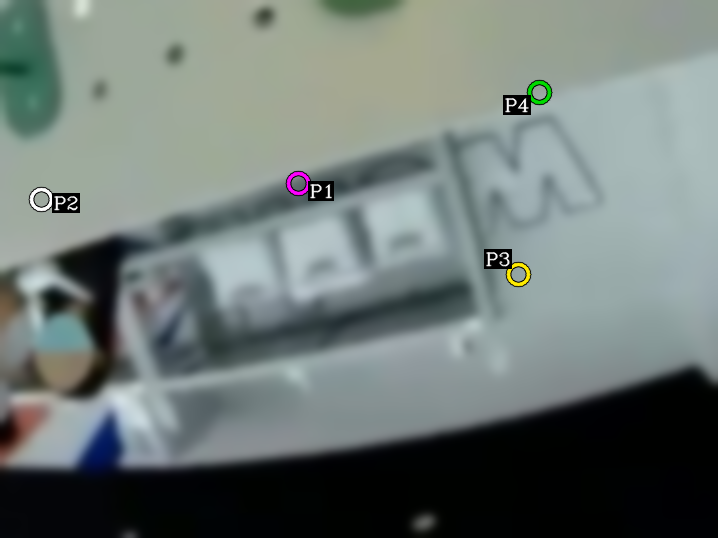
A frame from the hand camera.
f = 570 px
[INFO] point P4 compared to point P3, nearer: point P4
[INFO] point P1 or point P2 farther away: point P1
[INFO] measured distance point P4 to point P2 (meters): 0.14
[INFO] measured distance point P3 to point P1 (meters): 1.13
